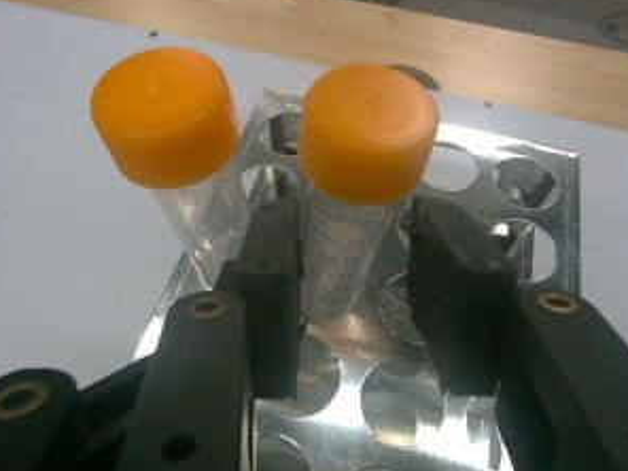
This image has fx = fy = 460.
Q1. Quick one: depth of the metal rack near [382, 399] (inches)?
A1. approx. 4 in

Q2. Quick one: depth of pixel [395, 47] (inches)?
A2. approx. 12 in

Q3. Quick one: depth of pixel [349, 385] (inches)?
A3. approx. 4 in

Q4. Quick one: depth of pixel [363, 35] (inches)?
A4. approx. 12 in

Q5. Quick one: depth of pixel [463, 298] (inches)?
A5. approx. 3 in

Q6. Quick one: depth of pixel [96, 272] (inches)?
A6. approx. 8 in

